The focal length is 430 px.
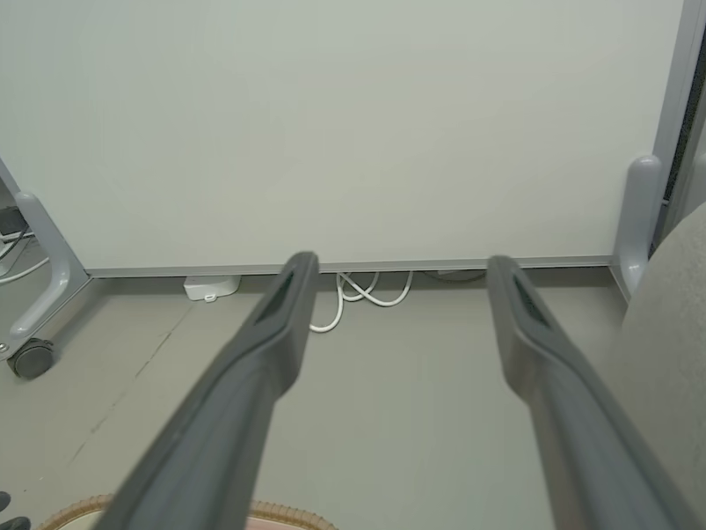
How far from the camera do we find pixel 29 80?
61.9 centimetres

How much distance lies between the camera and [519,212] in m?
0.59

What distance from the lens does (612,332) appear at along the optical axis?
596mm

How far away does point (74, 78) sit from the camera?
60.2cm

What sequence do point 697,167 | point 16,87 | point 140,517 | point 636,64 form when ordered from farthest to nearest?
point 16,87, point 697,167, point 636,64, point 140,517

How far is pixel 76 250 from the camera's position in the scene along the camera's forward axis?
822 millimetres

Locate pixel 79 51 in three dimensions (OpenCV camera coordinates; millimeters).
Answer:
(-353, -276, 576)

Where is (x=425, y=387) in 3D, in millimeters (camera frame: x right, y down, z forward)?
(100, 168, 591)

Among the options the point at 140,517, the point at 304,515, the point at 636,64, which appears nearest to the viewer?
the point at 140,517

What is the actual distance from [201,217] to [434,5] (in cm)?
46.9

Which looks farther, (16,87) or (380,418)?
(16,87)

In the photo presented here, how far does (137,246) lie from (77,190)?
125mm

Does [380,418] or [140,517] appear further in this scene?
[380,418]

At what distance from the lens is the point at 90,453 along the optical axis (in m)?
0.62

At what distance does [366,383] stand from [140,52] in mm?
526

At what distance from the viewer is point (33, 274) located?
3.379 feet

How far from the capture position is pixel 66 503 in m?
0.57

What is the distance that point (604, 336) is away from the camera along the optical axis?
0.59 metres

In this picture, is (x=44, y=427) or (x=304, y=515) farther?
(x=44, y=427)

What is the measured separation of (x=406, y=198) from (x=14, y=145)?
0.60 m

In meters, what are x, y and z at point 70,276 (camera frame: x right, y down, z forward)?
(-0.505, 0.020, 0.830)

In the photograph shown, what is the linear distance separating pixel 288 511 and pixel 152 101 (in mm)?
530

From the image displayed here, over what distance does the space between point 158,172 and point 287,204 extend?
0.645 ft
